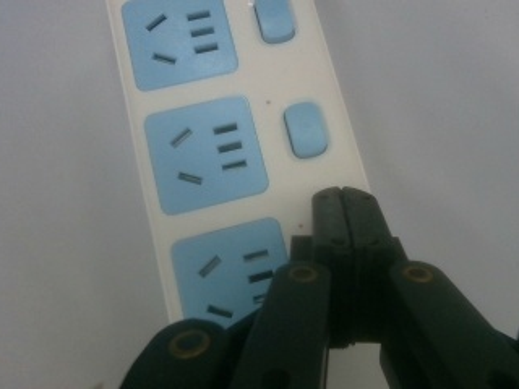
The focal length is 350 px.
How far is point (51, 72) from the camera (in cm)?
14.5
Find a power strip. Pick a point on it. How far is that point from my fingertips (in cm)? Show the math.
Where the fingertips would meet: at (337, 214), depth ≈ 11.2 cm
Power strip: at (242, 132), depth ≈ 11.5 cm
Forward = object depth - fingertip depth = 11.5 - 11.2 = 0.3 cm
Right of the fingertips ≈ -3.1 cm
Down from the fingertips ≈ -2.7 cm
Distance = sqrt(forward^2 + right^2 + down^2) = sqrt(0.3^2 + (-3.1)^2 + (-2.7)^2) = 4.1 cm
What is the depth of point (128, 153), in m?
0.142
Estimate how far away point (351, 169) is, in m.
0.116
